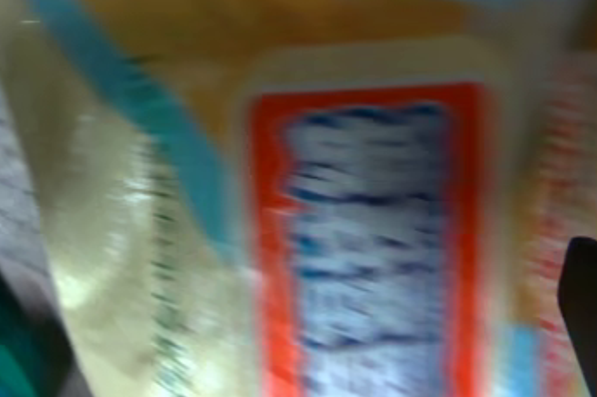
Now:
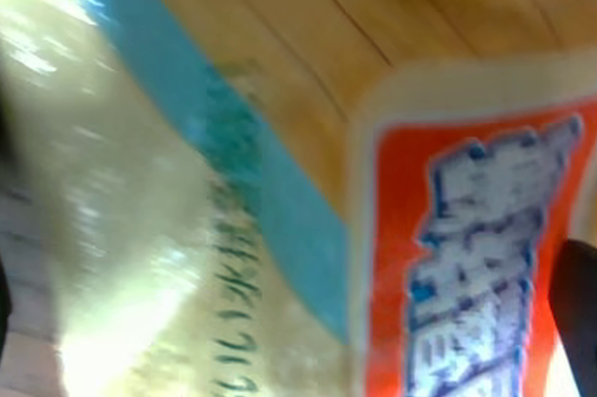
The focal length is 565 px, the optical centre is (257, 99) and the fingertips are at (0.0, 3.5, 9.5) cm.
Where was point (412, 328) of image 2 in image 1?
[299, 274]
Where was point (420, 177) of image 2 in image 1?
[281, 137]
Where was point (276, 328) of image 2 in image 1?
[187, 251]
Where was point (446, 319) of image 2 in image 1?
[336, 278]
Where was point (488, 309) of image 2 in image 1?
[388, 283]
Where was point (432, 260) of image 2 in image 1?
[306, 214]
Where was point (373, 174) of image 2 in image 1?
[246, 133]
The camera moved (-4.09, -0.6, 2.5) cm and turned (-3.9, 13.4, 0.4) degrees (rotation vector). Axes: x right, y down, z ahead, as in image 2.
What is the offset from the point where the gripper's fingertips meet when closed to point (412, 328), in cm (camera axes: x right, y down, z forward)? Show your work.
In image 1: (299, 274)
Lens distortion: small
With the camera's turn undone = (299, 274) rotated by (3.9, -13.4, -0.4) degrees = (167, 234)
Parallax in x = 167 - 412 = -245 px
Pixels from centre = 167 - 257 = -90 px
Depth = (focal length * move right - pixels from centre * move ahead) / parallax = (565 * (-4.09) - (-90) * 2.5) / (-245) = (-2310.85 - (-225)) / (-245) = -2085.85 / (-245) = 8.5 cm
Right of the camera = (x - centre x) * depth / focal length = (412 - 257) * 8.5 / 565 = 2.3 cm
Down from the camera = (y - centre y) * depth / focal length = (328 - 99) * 8.5 / 565 = 3.4 cm
Offset = (right, down, depth) - fingertips = (2.3, 3.4, 8.5) - (0.0, 3.5, 9.5) = (2.3, -0.1, -1.0) cm
Between the fingers? maybe
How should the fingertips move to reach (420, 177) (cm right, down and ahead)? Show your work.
In image 1: (281, 137)
Lens distortion: small
With the camera's turn undone = (281, 137) rotated by (3.9, -13.4, -0.4) degrees = (148, 99)
Parallax in x = 148 - 420 = -272 px
Pixels from centre = 148 - 257 = -109 px
Depth = (focal length * move right - pixels from centre * move ahead) / parallax = (565 * (-4.09) - (-109) * 2.5) / (-272) = (-2310.85 - (-272.5)) / (-272) = -2038.35 / (-272) = 7.5 cm
Right of the camera = (x - centre x) * depth / focal length = (420 - 257) * 7.5 / 565 = 2.2 cm
Down from the camera = (y - centre y) * depth / focal length = (177 - 99) * 7.5 / 565 = 1.0 cm
Offset = (right, down, depth) - fingertips = (2.2, 1.0, 7.5) - (0.0, 3.5, 9.5) = (2.2, -2.5, -2.0) cm
Between the fingers? no
